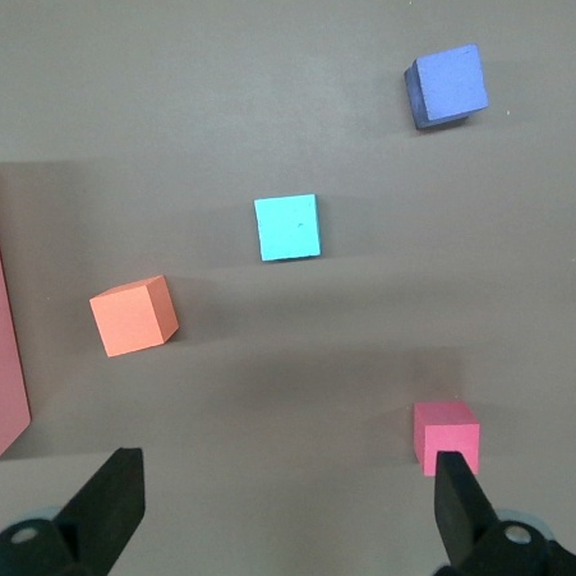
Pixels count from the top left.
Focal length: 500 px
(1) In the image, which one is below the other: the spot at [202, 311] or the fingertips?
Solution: The fingertips
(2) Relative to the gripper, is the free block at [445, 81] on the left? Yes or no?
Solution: No
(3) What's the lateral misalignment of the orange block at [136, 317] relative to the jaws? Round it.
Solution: Left: 18 cm
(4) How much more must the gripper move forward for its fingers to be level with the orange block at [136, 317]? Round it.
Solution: 33 cm
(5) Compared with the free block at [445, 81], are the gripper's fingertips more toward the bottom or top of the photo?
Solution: Bottom
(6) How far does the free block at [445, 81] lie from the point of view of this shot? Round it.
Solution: 46 cm
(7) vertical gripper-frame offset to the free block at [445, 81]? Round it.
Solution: Up: 22 cm
